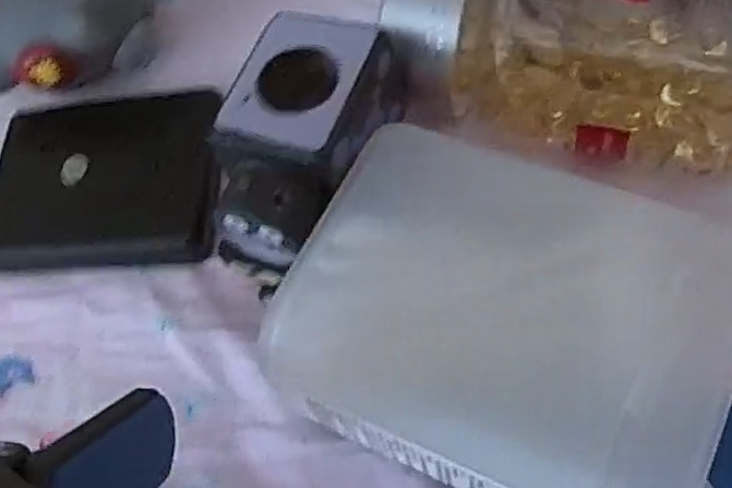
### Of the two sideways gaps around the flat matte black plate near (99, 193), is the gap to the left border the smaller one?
yes

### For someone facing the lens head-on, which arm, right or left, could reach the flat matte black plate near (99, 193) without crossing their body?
right

